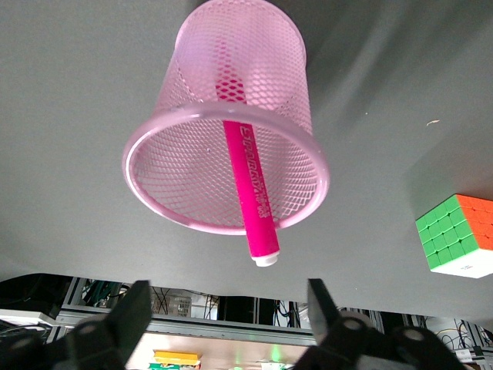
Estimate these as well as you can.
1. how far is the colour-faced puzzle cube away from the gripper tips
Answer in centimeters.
24.2
